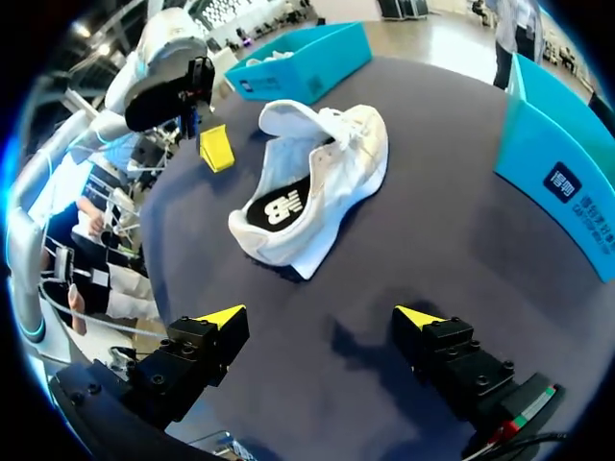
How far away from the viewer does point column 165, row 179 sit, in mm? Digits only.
608
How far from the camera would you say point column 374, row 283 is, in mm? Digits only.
236
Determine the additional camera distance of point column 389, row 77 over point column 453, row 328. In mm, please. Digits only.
300
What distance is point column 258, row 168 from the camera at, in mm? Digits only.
384
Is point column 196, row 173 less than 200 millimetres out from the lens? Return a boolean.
false
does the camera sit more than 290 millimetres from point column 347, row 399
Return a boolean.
false
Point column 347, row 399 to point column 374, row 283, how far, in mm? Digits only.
157
